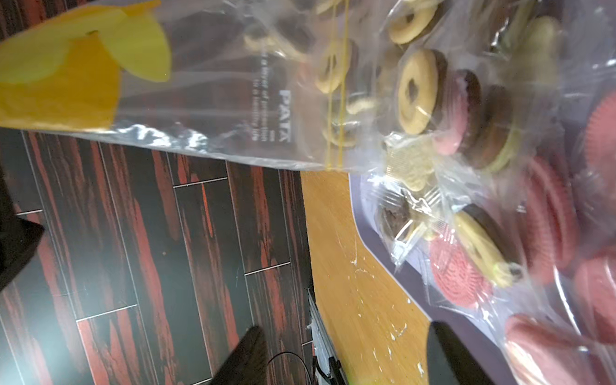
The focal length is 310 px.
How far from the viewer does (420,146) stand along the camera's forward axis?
0.421 feet

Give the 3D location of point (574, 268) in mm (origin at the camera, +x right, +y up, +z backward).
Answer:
(82, -22, -90)

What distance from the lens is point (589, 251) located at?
84mm

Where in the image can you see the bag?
(226, 82)

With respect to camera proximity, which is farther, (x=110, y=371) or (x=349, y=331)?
(x=110, y=371)

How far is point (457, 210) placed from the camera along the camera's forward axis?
0.399ft

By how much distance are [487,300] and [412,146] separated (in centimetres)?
7.9

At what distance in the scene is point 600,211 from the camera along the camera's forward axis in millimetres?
80

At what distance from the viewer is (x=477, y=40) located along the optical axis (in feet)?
0.330

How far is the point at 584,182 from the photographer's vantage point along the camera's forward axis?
0.275 feet

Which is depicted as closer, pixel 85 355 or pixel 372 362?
pixel 372 362

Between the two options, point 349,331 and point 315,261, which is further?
point 315,261

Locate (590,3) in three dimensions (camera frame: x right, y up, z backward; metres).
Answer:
(0.076, 0.047, -0.072)

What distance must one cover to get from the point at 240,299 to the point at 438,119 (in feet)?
2.602

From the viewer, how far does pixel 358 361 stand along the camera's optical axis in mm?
461

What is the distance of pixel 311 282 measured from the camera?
2.812 ft

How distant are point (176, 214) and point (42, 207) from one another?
0.240 meters
